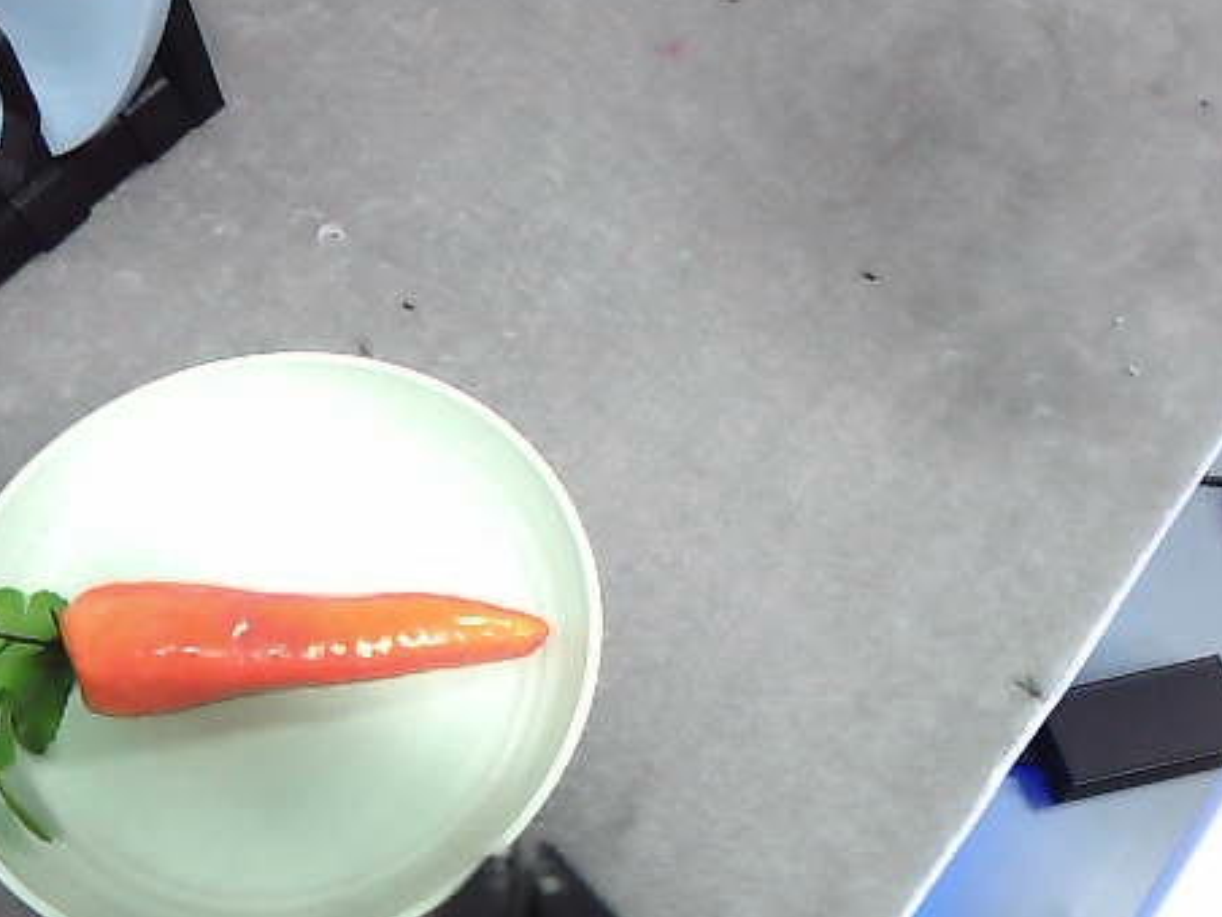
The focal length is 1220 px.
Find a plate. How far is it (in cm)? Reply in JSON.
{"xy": [252, 831], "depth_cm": 36.5}
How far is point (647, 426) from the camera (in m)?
0.42
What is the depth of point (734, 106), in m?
0.48
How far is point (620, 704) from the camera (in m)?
0.38
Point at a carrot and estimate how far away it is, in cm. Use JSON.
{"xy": [158, 647], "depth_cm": 36.0}
